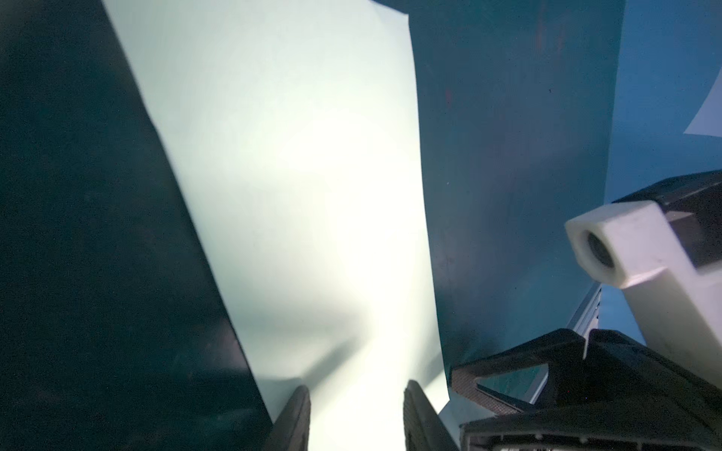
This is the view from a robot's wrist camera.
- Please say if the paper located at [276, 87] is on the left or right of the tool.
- Left
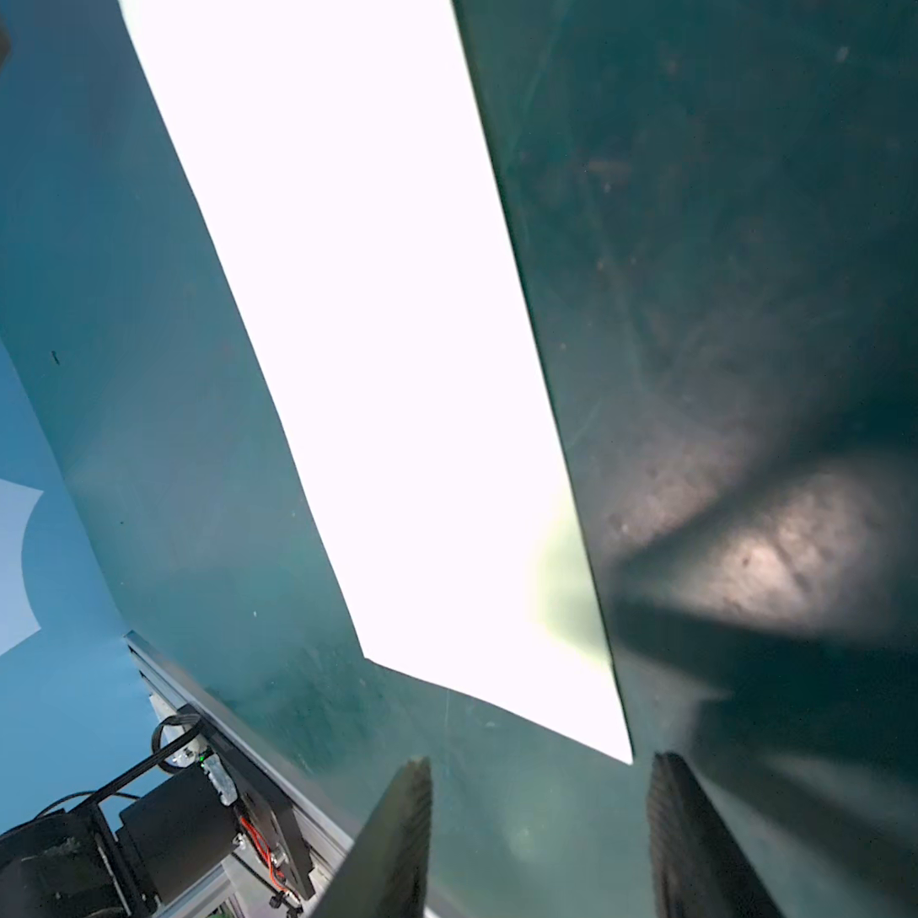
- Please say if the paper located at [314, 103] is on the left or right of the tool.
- Left
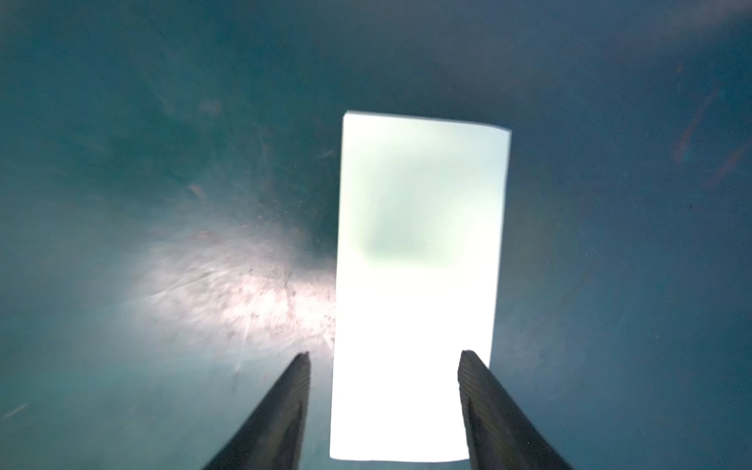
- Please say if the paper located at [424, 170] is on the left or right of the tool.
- Right
